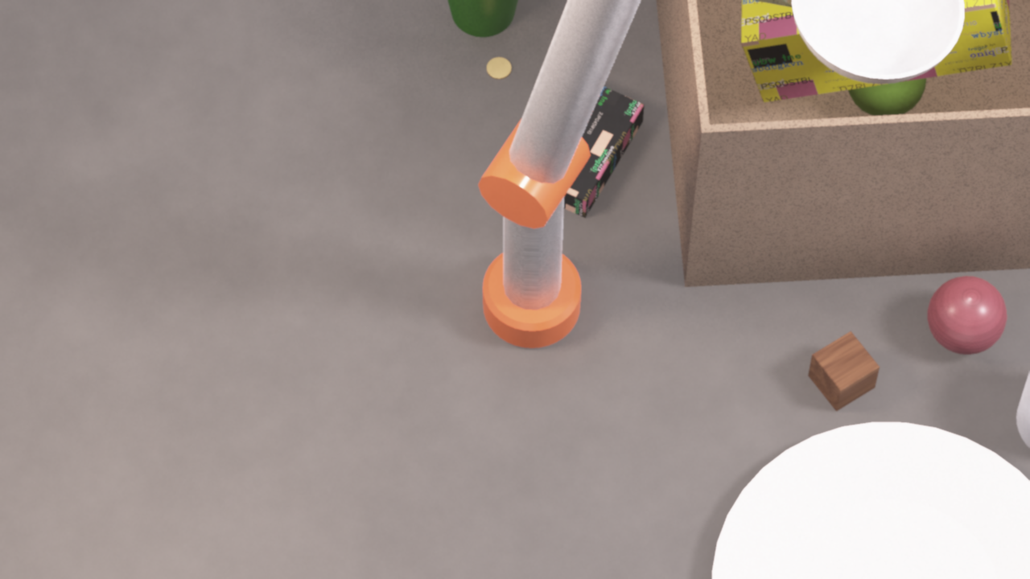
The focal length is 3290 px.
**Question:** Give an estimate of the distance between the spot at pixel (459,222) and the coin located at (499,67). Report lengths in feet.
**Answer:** ~0.4ft

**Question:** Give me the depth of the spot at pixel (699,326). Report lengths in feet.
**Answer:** ~7.9ft

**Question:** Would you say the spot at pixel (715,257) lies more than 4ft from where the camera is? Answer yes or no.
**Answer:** Yes

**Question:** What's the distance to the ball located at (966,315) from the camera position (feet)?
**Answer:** ~7.7ft

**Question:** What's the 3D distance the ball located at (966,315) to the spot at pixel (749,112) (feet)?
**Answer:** ~0.8ft

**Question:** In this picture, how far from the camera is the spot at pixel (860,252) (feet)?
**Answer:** ~7.8ft

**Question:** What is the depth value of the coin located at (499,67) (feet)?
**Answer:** ~8.2ft

